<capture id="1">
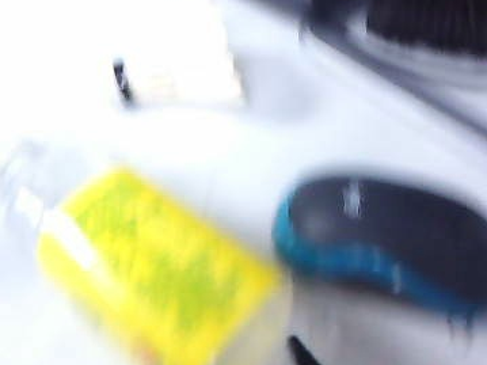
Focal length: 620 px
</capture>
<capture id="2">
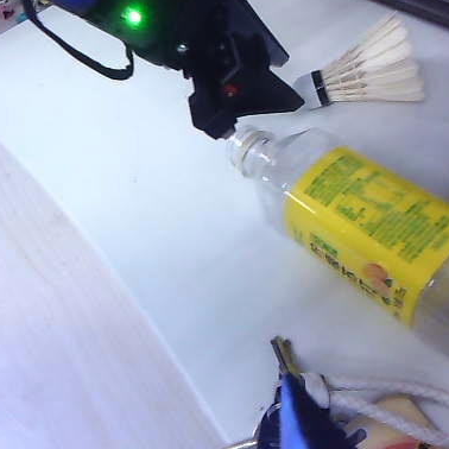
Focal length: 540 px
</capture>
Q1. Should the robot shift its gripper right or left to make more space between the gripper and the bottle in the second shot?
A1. Left.

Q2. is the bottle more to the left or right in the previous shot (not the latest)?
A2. Left.

